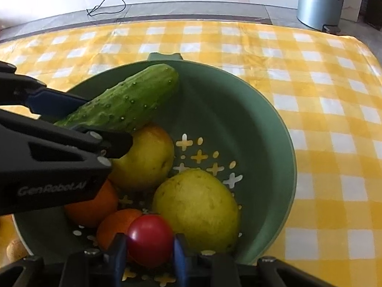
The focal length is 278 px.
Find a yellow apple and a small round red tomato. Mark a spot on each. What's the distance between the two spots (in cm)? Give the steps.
Yellow apple: pixel (146, 159), depth ~ 21.2 cm
Small round red tomato: pixel (149, 240), depth ~ 13.5 cm
Offset in the image plane ~ 4.5 cm
Depth offset = 21.2 - 13.5 = 7.7 cm
Total distance = sqrt(offset in the image plane**2 + depth offset**2) = sqrt(4.5**2 + 7.7**2) = 8.9 cm
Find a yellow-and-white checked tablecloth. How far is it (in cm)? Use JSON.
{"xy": [358, 155], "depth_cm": 23.5}
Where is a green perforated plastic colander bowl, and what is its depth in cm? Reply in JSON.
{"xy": [277, 133], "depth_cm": 17.7}
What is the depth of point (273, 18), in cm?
119.0
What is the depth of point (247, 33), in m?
0.385
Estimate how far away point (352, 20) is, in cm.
114.5
